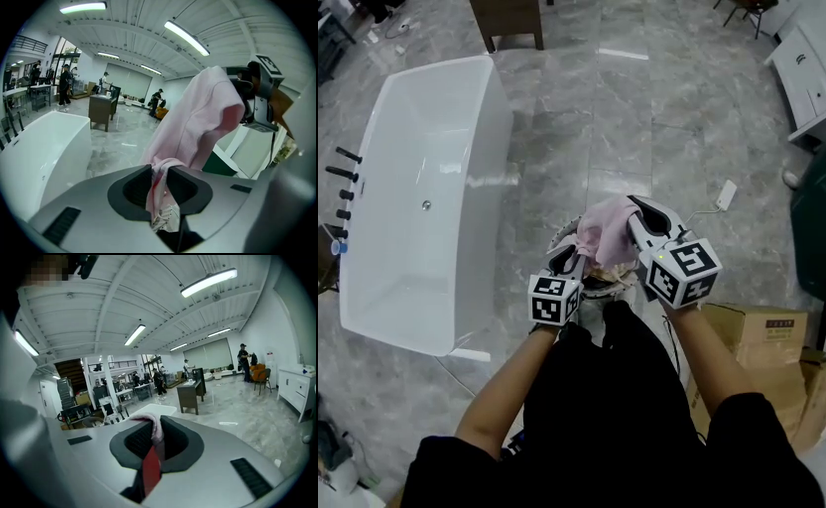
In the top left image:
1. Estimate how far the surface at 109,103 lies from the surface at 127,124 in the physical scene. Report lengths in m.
1.082 m
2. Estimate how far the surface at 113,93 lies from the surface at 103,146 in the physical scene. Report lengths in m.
1.299 m
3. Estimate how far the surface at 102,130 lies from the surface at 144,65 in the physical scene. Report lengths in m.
3.790 m
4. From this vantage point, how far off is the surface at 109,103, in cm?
134.2 cm
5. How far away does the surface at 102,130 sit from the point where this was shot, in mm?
1547 mm
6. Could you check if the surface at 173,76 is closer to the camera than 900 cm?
yes
